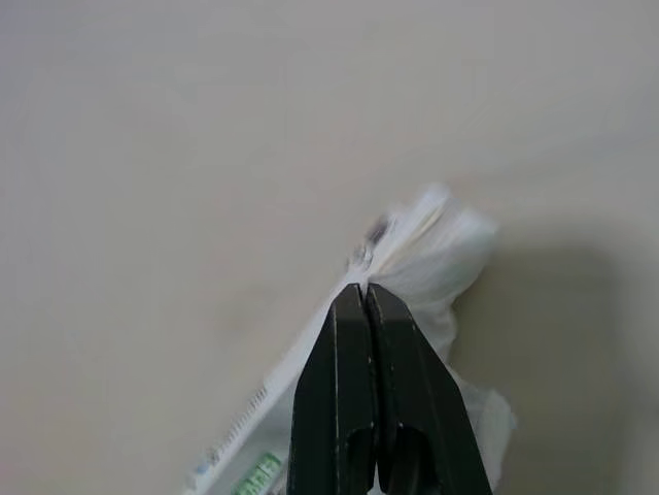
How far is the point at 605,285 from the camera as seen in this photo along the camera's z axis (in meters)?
0.10

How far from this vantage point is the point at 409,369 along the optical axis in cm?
7.1

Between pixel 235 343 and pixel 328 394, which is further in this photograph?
pixel 235 343

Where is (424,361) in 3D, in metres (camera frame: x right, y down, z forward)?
(0.017, 0.021, 0.073)

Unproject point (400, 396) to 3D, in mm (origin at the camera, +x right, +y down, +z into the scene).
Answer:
(11, 25, 66)

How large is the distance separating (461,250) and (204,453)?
0.307 ft

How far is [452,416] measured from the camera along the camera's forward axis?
65 millimetres

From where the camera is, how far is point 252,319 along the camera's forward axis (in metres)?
0.13

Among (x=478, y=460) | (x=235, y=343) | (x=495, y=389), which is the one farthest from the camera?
(x=235, y=343)

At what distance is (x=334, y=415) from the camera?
65mm

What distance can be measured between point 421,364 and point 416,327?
0.035 ft

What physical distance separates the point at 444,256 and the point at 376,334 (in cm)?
3.3

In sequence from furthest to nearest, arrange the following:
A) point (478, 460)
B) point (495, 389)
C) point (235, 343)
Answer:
point (235, 343)
point (495, 389)
point (478, 460)

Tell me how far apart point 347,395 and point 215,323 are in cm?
8.3

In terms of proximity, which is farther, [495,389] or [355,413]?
[495,389]

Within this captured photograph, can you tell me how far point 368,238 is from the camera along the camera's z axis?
0.12 meters

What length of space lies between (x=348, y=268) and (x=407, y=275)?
2.2 cm

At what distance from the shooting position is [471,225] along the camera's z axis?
105 millimetres

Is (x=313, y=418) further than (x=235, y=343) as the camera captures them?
No

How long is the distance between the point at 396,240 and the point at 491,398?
0.04 m

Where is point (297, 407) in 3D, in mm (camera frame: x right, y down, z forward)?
(-5, 26, 66)

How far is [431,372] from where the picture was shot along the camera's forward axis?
7.1 cm

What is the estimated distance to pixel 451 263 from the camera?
10.5 cm
